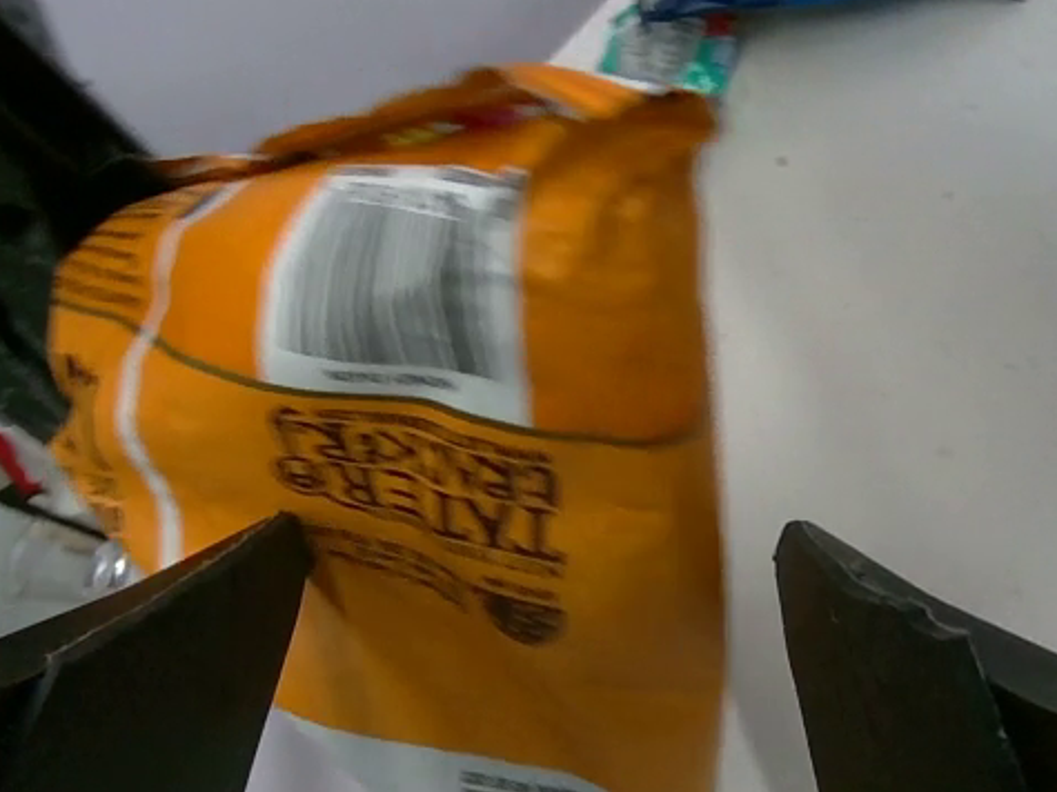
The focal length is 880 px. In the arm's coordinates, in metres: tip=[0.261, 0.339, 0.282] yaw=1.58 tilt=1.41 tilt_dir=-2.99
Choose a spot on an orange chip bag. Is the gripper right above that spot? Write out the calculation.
Orange chip bag: at (406, 325)
Where the gripper would land: (1014, 722)
Gap right in the image ≈ 0.013 m, ignoring height (the point only appears left of the landing spot because of the viewpoint)
Gap up in the image ≈ 0.016 m
Image right, in the arm's axes = (cos(yaw), sin(yaw)) = (cos(1.58), sin(1.58)) = (-0.009, 1.000)
Image up, in the arm's axes = (-sin(yaw), cos(yaw)) = (-1.000, -0.009)
Move = gap right × image right + gap up × image up = 0.013 × (-0.009, 1.000) + 0.016 × (-1.000, -0.009) = (-0.016, 0.013) m
New position = tip + move = (0.261, 0.339) + (-0.016, 0.013) = (0.245, 0.352) m
Distance to move = √((-0.016)² + 0.013²) = 0.021 m
Lined up (within 0.02 m)? 0.021 ≥ 0.02, so no
